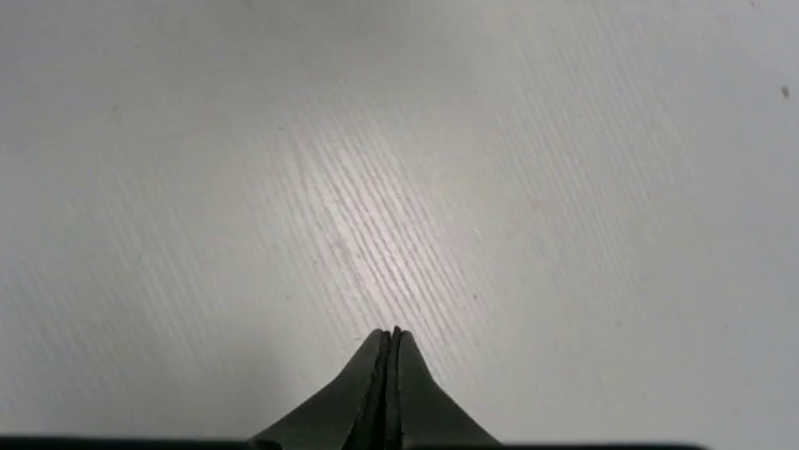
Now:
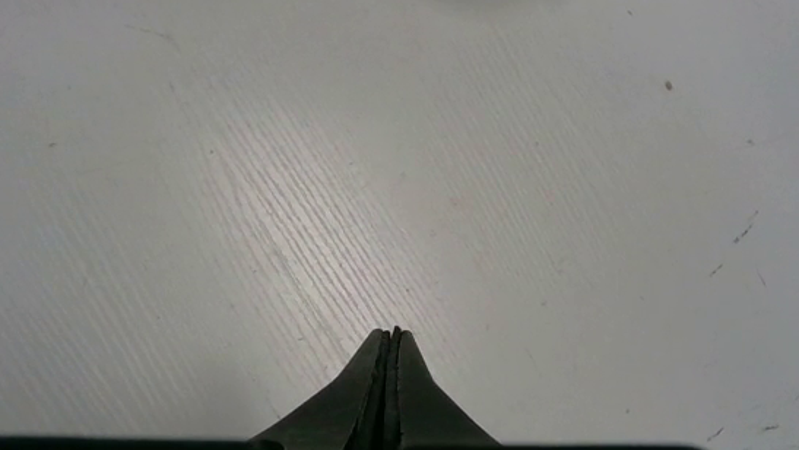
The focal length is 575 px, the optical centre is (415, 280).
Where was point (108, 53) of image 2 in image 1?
[180, 12]
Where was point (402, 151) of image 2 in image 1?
[484, 143]
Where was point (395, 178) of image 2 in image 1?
[473, 173]
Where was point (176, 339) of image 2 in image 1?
[227, 328]
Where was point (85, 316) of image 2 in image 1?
[137, 295]
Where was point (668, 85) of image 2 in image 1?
[784, 90]
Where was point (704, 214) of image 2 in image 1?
out of view
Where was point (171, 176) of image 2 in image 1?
[236, 152]
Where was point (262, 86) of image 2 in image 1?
[340, 60]
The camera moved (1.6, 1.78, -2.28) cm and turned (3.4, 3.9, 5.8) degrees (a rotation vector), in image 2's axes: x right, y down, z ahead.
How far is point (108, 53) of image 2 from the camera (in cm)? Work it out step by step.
Match in image 1: (180, 12)
Lens distortion: small
Corrected for the turn = (180, 12) rotated by (-3.4, -3.9, -5.8) degrees = (115, 72)
Shift in y = 72 − 53 = 19 px
Pixels from centre = 72 − 280 = -208 px
Depth = (focal length × move down − pixels from centre × move ahead) / shift = (575 × 1.78 − (-208) × (-2.28)) / 19 = (1023.5 − 474.24) / 19 = 549.26 / 19 = 28.9 cm
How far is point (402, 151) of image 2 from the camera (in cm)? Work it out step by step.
Match in image 1: (484, 143)
Lens distortion: small
Corrected for the turn = (484, 143) rotated by (-3.4, -3.9, -5.8) degrees = (432, 175)
Shift in x = 432 − 402 = 30 px
Pixels from centre = 432 − 415 = 17 px
Depth = (focal length × move right − pixels from centre × move ahead) / shift = (575 × 1.6 − 17 × (-2.28)) / 30 = (920 − (-38.76)) / 30 = 958.76 / 30 = 32.0 cm
